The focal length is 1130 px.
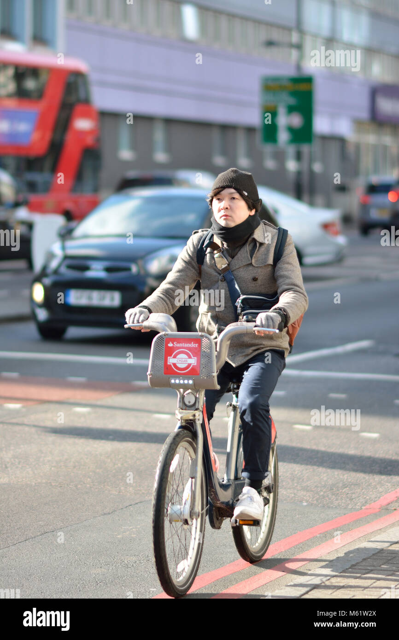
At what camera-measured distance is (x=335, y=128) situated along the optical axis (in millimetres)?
61312

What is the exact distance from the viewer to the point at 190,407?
4.45 meters

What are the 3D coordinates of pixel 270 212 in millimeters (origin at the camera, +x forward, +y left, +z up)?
(14508, -912, 1384)

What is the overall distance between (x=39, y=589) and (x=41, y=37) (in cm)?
3847

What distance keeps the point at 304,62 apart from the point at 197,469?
184 ft

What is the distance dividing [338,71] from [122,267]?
5232 cm

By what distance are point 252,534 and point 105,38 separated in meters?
40.2

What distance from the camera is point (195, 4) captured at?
4909cm

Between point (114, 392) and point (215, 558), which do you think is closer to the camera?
point (215, 558)

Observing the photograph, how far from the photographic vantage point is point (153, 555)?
4.75 m

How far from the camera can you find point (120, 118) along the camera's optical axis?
44.8 metres

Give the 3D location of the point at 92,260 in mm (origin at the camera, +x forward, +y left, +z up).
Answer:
(12203, 1149, 638)

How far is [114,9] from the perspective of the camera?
43812mm

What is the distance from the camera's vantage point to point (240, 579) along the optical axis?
4.66 m

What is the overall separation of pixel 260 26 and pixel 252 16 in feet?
3.90

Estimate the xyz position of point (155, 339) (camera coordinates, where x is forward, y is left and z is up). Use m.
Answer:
(4.41, 0.17, -0.08)

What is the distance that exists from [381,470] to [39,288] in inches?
253

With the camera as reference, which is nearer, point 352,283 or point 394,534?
point 394,534

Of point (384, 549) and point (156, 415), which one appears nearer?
point (384, 549)

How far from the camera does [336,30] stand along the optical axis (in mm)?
61656

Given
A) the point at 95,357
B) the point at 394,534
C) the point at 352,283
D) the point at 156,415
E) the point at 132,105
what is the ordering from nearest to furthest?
the point at 394,534 → the point at 156,415 → the point at 95,357 → the point at 352,283 → the point at 132,105

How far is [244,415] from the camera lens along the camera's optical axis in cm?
469
